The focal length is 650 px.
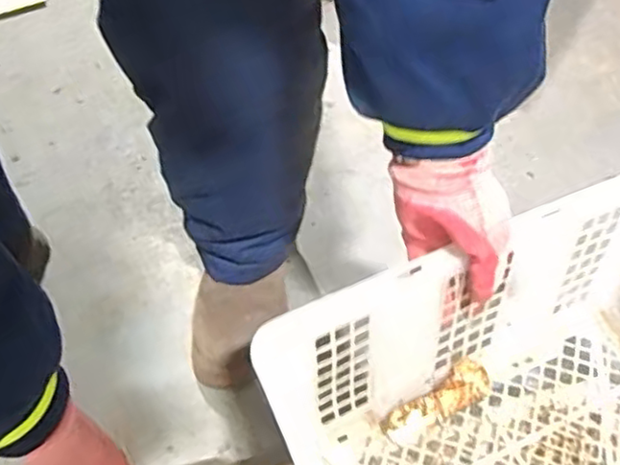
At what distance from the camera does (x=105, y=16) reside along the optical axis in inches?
19.56

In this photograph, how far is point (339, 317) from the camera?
431 millimetres

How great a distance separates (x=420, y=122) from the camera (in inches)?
14.24

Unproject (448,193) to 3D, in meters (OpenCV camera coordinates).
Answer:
(0.085, -0.024, 0.398)

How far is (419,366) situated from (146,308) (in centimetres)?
41.5

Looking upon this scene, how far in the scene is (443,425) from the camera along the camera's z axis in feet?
1.774

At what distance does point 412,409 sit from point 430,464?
0.046m

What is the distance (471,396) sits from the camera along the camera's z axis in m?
0.530

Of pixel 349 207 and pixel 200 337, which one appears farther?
pixel 349 207

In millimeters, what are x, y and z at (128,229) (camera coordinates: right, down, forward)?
(-245, -5, 891)

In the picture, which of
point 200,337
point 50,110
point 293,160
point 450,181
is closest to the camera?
point 450,181

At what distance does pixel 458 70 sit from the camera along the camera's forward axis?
0.319 metres

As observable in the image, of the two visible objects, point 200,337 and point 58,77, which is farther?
point 58,77

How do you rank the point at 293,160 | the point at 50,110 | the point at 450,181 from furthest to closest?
the point at 50,110, the point at 293,160, the point at 450,181

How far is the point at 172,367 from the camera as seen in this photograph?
0.773 m

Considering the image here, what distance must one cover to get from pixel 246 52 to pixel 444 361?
29.4 centimetres

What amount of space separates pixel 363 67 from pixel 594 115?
73.7cm

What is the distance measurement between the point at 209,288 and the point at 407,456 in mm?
316

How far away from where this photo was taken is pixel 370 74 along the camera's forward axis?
0.345 metres

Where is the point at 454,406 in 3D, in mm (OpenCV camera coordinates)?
(115, 138, 524)

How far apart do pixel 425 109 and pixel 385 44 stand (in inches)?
1.69

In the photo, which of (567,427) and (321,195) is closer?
(567,427)

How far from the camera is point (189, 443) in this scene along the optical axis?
0.725m
